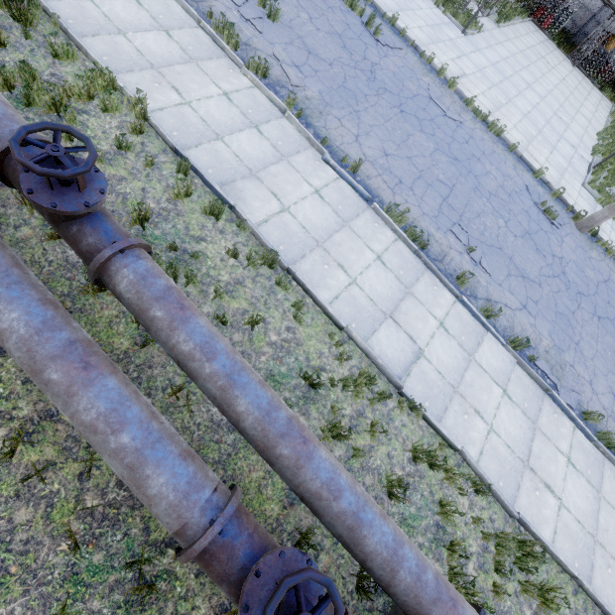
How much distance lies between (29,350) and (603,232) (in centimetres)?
1808

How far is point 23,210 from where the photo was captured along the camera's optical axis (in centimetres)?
443

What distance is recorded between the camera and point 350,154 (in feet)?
26.4

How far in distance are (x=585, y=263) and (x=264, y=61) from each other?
12260 millimetres

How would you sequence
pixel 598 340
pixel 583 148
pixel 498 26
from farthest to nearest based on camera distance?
pixel 498 26 > pixel 583 148 > pixel 598 340

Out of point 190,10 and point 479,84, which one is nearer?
point 190,10

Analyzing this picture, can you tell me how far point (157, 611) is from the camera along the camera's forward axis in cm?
343

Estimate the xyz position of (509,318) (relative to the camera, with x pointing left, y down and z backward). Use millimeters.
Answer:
(-5106, 282, -8035)

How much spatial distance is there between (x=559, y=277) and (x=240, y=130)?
33.8 feet

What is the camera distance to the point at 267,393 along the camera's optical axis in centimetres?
355

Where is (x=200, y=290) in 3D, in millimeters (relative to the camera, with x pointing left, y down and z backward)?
(1692, -280, -5032)

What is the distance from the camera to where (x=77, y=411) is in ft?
9.28

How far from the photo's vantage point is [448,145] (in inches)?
411

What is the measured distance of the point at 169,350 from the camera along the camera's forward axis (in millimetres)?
3472

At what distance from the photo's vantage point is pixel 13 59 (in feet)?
17.3

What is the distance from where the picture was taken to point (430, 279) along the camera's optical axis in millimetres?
7408

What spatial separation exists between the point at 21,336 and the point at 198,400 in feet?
7.02

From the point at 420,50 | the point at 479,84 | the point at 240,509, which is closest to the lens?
the point at 240,509

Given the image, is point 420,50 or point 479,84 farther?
point 479,84

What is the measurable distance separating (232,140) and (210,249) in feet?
9.10

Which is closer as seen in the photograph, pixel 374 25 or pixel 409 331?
pixel 409 331

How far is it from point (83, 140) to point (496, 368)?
8.10m

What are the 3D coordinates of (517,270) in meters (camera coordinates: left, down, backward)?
(-6.02, -1.08, -9.10)
